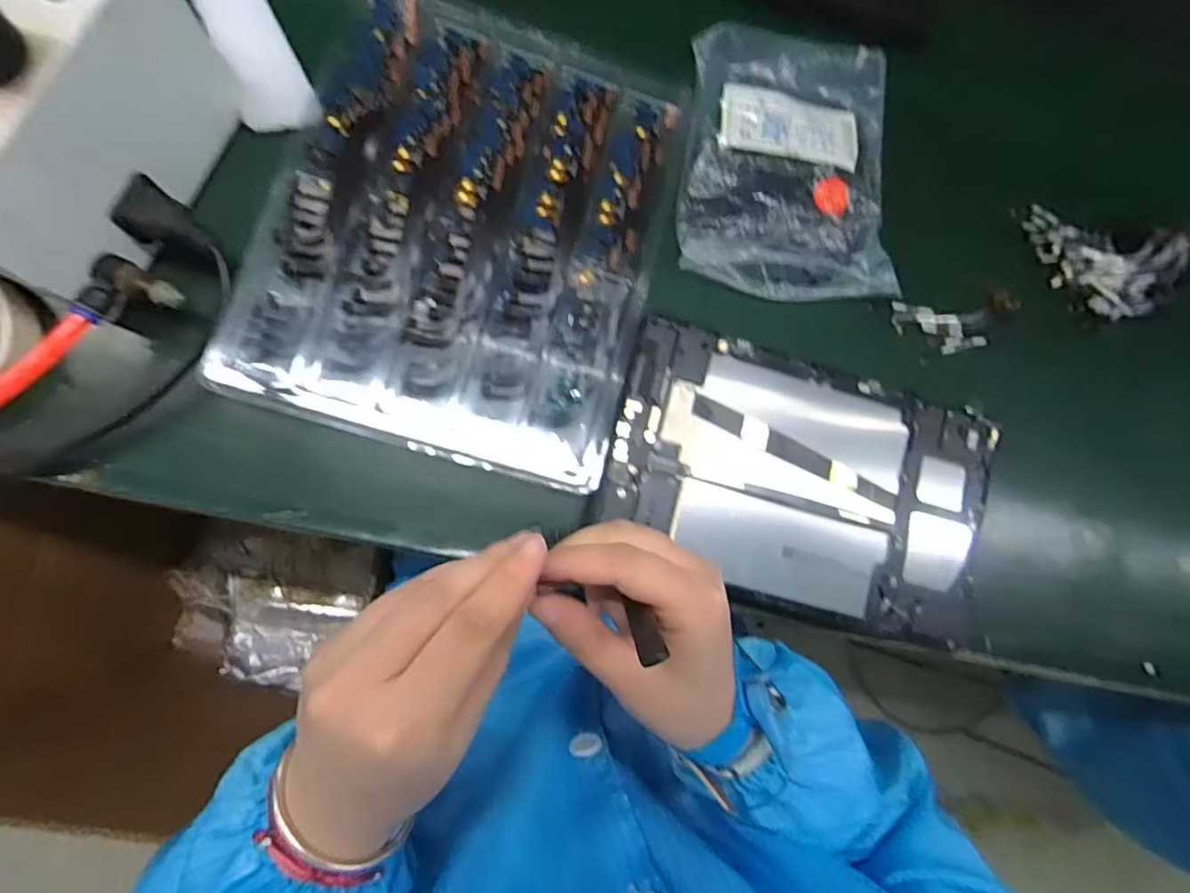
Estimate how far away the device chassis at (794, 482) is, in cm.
35.0
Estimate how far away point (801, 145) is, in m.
0.363
